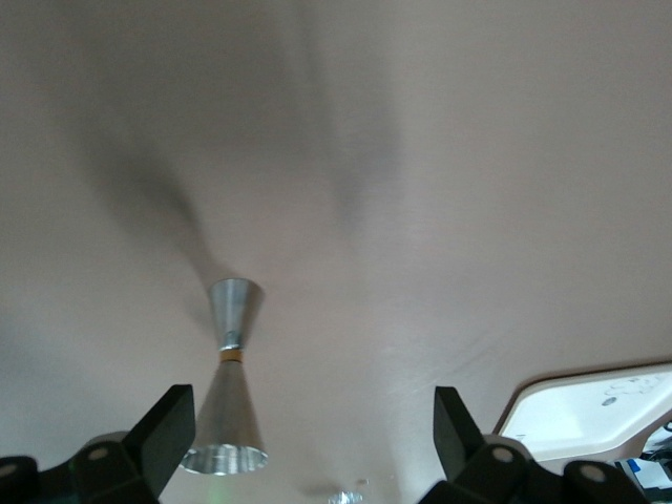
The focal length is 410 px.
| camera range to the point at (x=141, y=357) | 0.35 metres |
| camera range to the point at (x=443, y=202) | 0.25 metres |
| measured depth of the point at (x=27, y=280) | 0.27 metres |
